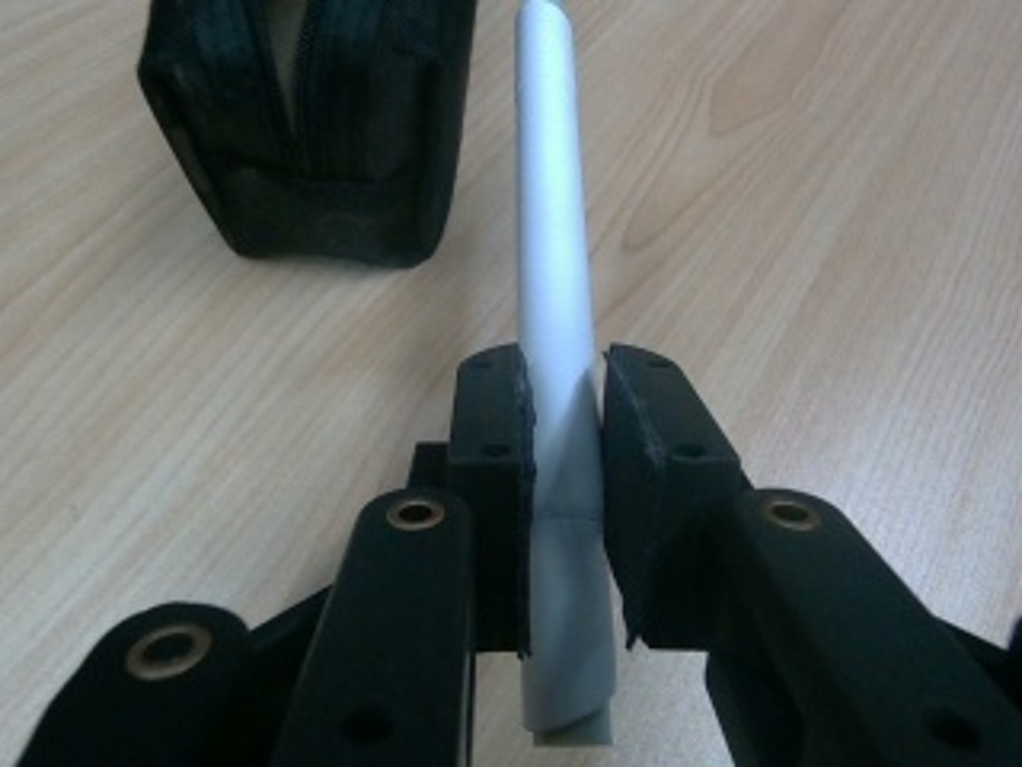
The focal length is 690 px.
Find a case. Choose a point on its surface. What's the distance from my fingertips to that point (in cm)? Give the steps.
Where the fingertips would meet: pixel (561, 423), depth ≈ 11.2 cm
Case: pixel (311, 126), depth ≈ 14.2 cm
Ahead = object depth - fingertip depth = 14.2 - 11.2 = 3.0 cm
Right of the fingertips ≈ -4.9 cm
Down from the fingertips ≈ -6.0 cm
Straight-line distance = √(ahead² + right² + down²) = √(3.0² + (-4.9)² + (-6.0)²) = 8.3 cm
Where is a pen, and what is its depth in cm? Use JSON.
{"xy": [554, 241], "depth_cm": 12.1}
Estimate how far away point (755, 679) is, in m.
0.069
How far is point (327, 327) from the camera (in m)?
0.173
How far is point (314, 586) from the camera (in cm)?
14.1
